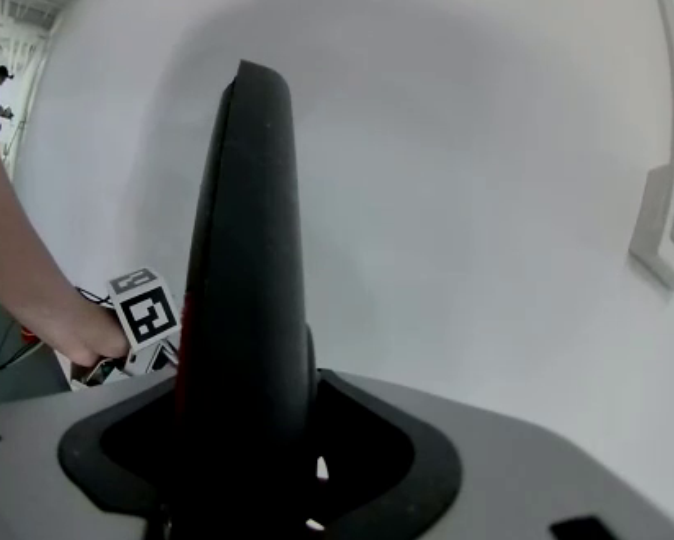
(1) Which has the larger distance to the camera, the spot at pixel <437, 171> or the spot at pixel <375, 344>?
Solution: The spot at pixel <375, 344>.
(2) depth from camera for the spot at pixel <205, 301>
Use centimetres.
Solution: Approx. 7 centimeters.
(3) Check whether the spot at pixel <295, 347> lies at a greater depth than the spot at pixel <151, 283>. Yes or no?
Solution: No.
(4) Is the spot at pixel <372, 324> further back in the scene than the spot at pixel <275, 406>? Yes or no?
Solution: Yes.
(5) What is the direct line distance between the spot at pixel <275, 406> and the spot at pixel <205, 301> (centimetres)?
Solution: Approx. 4 centimeters.
